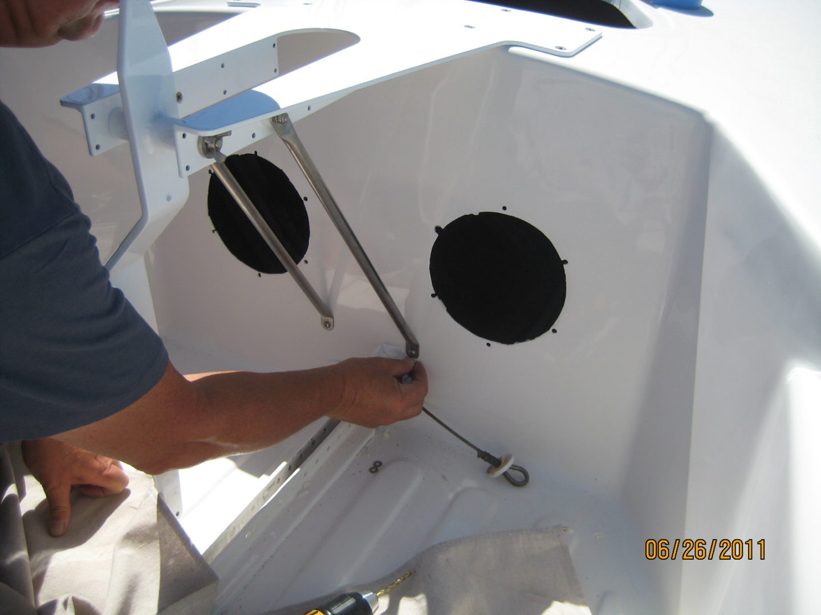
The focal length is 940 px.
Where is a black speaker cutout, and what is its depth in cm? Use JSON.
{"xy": [498, 277], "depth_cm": 115.0}
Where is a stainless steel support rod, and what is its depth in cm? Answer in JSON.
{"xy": [343, 226], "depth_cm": 109.6}
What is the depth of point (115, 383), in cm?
85.9
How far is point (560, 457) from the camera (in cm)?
122.3
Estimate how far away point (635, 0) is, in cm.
140.5
